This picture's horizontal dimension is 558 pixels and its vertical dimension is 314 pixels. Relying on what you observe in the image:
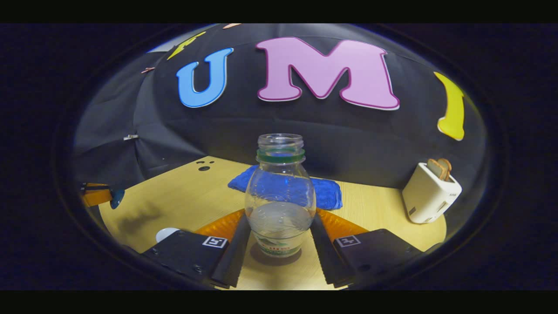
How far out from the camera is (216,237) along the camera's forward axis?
81mm

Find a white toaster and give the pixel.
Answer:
[429, 192]

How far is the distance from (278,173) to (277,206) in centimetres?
2.8

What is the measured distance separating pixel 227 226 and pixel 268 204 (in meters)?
0.043

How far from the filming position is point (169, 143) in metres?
0.617

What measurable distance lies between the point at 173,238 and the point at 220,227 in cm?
4.4

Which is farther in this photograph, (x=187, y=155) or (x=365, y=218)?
(x=187, y=155)

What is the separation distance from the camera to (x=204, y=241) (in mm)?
73

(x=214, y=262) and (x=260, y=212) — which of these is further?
(x=260, y=212)

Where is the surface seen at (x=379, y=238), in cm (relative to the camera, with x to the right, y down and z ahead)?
(7.0, 5.2, 6.7)

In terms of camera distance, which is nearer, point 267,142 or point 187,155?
point 267,142

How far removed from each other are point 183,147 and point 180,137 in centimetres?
6.5

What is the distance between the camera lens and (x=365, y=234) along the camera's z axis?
0.077 metres

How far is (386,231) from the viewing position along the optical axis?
7.3 centimetres

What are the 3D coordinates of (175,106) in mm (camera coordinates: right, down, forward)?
(-517, -375, 525)

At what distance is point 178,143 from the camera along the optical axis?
0.636 meters

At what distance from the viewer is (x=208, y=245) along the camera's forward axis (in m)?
0.069

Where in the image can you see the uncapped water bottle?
(280,198)

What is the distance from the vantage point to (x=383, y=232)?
0.238 feet
